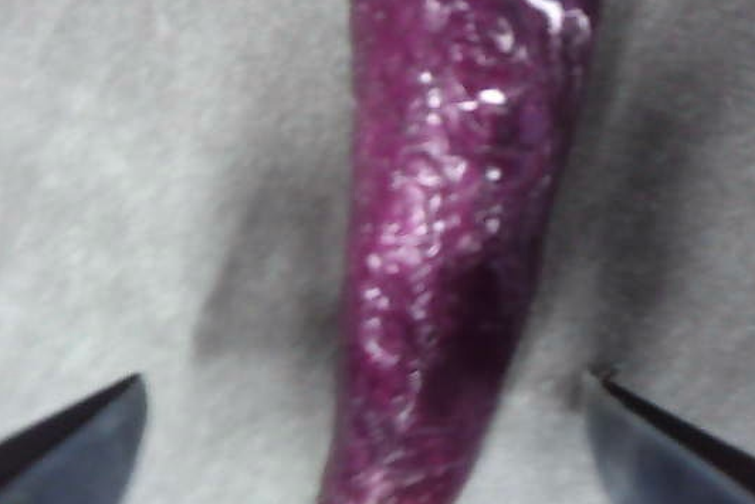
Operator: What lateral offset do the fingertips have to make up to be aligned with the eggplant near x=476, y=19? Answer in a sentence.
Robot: To be in line with the eggplant near x=476, y=19, the fingertips should slide 1.4 cm to the right.
